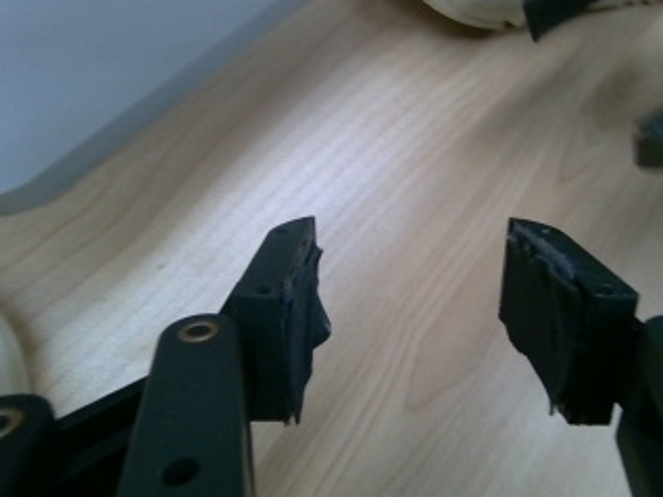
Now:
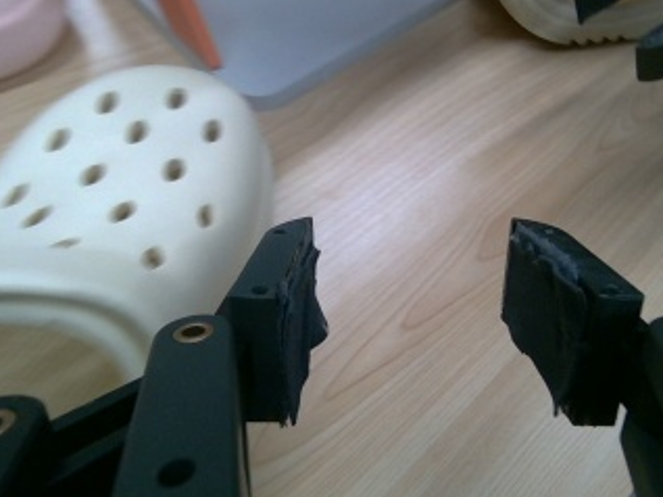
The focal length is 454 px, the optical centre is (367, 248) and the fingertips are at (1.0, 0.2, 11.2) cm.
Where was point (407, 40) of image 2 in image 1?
[266, 51]
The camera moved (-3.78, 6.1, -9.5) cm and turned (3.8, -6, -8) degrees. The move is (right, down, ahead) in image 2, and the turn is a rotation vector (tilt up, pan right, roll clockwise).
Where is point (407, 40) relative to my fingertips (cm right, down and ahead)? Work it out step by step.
Same point in image 1: (266, 51)
Lens distortion: small
Without the rotation = (266, 51) rotated by (-3.8, 6, 8) degrees = (342, 80)
Disparity in x = 342 - 407 = -65 px
Pixels from centre = 342 - 367 = -25 px
Depth = (focal length × move right - pixels from centre × move ahead) / disparity = (454 × (-3.78) - (-25) × (-9.5)) / (-65) = (-1716.12 - 237.5) / (-65) = -1953.62 / (-65) = 30.1 cm
Right of the camera = (x - centre x) × depth / focal length = (407 - 367) × 30.1 / 454 = 2.7 cm
Down from the camera = (y - centre y) × depth / focal length = (40 - 248) × 30.1 / 454 = -13.8 cm
From the fingertips = (right, down, depth) - fingertips = (2.7, -13.8, 30.1) - (1.0, 0.2, 11.2) = (1.7, -14.0, 18.9) cm
Is that point where the fingertips would close? no
